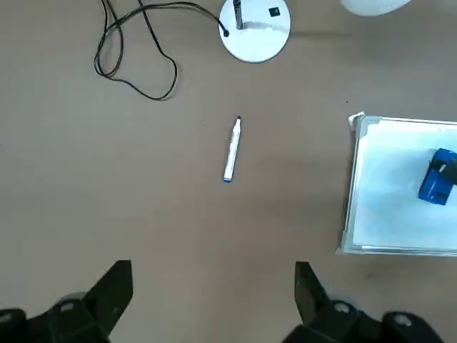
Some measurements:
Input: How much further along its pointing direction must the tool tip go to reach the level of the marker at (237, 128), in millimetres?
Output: 423 millimetres.
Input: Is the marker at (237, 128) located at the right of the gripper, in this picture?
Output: Yep.
